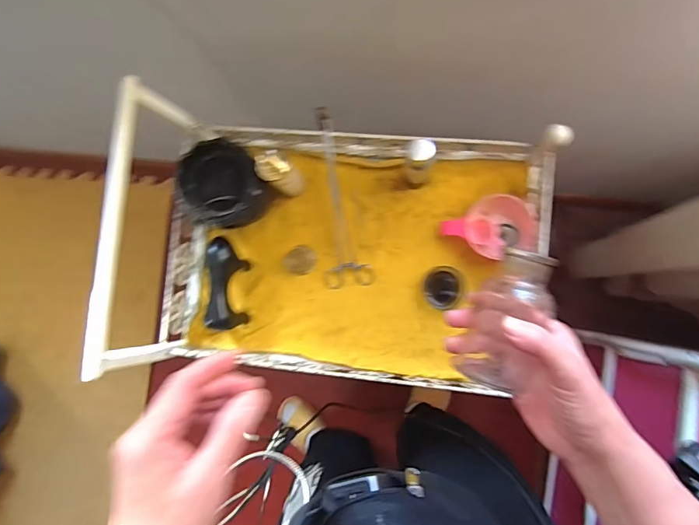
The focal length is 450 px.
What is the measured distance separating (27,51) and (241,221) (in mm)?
804

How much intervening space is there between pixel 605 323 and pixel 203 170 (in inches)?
44.98

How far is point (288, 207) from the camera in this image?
664 millimetres

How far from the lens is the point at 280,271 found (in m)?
0.669

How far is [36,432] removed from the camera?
4.414ft

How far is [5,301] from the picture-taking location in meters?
1.375

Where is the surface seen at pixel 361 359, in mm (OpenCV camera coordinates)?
(17, 137, 634)

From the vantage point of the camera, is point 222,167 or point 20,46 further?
point 20,46

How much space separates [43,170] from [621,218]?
166.4 cm

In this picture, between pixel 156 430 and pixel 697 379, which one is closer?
pixel 156 430

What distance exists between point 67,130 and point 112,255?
86.5 centimetres

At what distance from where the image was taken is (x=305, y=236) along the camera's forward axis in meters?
0.664

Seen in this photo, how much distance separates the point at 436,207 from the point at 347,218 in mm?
129

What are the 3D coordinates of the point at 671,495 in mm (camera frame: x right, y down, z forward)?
(218, 158, 307)

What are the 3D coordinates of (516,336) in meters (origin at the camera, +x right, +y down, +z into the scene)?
(0.116, 0.051, 0.312)

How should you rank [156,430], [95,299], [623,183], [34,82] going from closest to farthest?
[156,430] → [95,299] → [623,183] → [34,82]

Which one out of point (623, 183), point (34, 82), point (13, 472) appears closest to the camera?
point (623, 183)

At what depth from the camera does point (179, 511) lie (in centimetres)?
25.3

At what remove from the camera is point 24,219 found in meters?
1.369

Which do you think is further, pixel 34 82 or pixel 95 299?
pixel 34 82

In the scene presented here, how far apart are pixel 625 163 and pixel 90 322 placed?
0.905 m

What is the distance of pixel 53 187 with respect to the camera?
1.390m

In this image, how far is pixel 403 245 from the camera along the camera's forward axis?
2.129 feet
